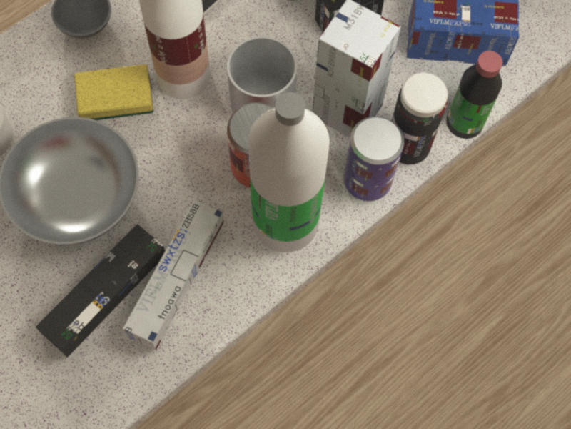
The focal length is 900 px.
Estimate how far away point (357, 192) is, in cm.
118.0
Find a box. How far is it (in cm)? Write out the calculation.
Location: (101, 290)
Edge pixels: (51, 342), (153, 237)
Size in the image = √((153 − 51)² + (342 − 237)²) = 146 px
Physical size ≈ 17.8 cm
Distance = focal length × physical size / size in the image = 900 × 17.8 / 146 = 109.7 cm
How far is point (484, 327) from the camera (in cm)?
208.0
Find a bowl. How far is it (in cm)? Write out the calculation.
Location: (68, 181)
Edge pixels: (69, 117), (69, 244)
Size in the image = 244 − 117 = 127 px
Physical size ≈ 17.2 cm
Distance = focal length × physical size / size in the image = 900 × 17.2 / 127 = 121.9 cm
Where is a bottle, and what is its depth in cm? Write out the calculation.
Location: (287, 174)
Edge pixels: (250, 172), (325, 172)
Size in the image = 325 − 250 = 75 px
Physical size ≈ 8.3 cm
Distance = focal length × physical size / size in the image = 900 × 8.3 / 75 = 99.6 cm
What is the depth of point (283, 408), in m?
2.002
